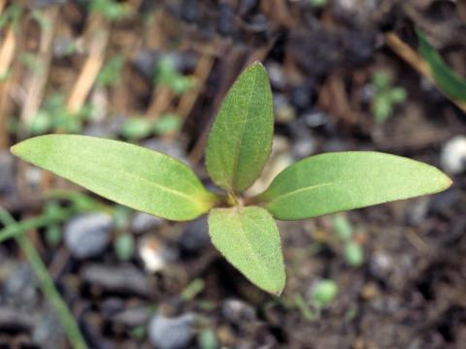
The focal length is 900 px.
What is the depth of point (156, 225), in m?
0.153
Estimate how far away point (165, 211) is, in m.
0.114
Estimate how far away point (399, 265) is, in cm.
15.1
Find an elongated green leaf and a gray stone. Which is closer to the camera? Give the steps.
Elongated green leaf: pixel (120, 174), depth ~ 11.1 cm
Gray stone: pixel (117, 278), depth ~ 15.1 cm
Compare the depths: 11.1 < 15.1
Closer to the camera: elongated green leaf
